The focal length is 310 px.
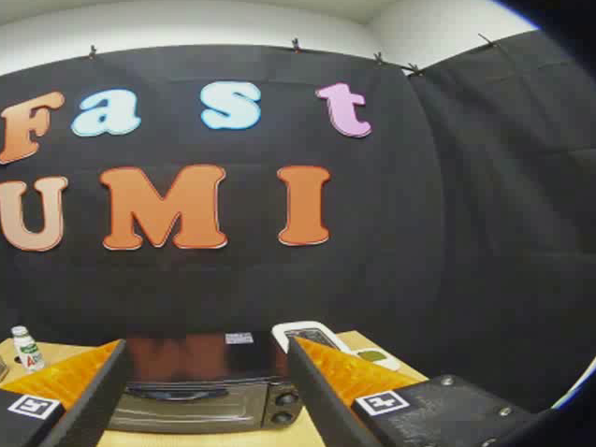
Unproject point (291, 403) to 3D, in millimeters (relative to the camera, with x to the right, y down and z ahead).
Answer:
(12, 305, 386)

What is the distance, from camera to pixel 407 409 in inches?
2.82

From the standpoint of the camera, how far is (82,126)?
719 mm

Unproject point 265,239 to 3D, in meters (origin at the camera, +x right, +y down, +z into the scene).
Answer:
(-0.095, 0.055, 0.889)

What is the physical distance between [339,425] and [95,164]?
36.94 inches

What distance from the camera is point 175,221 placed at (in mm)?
812

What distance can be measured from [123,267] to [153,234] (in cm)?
14.9

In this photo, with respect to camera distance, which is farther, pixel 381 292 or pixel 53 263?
pixel 381 292

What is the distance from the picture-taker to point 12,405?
0.042 meters

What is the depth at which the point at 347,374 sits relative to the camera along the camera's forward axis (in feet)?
0.355

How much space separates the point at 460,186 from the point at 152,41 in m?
1.332

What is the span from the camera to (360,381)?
102 millimetres

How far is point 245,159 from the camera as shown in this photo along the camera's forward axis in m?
0.870

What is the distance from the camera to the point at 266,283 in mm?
890

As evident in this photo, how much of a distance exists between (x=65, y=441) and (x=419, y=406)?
0.105 meters

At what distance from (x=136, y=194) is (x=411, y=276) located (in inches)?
37.99

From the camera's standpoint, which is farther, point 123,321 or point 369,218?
point 369,218

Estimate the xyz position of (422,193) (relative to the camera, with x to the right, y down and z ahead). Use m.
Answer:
(0.462, -0.127, 1.045)

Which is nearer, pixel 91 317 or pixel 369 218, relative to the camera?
pixel 91 317

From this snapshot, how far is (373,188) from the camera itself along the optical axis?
99.5 centimetres

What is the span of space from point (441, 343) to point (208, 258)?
99.2 centimetres
